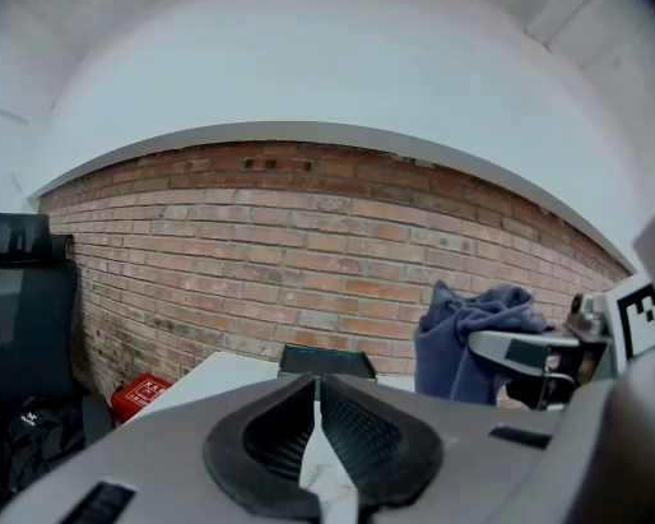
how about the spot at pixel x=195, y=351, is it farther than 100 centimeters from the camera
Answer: No
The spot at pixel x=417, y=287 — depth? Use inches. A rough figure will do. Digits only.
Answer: 22
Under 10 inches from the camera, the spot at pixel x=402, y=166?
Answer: No
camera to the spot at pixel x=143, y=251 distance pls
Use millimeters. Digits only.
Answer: 571
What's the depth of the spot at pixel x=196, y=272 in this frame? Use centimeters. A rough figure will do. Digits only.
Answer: 57
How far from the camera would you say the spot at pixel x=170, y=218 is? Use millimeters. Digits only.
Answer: 573
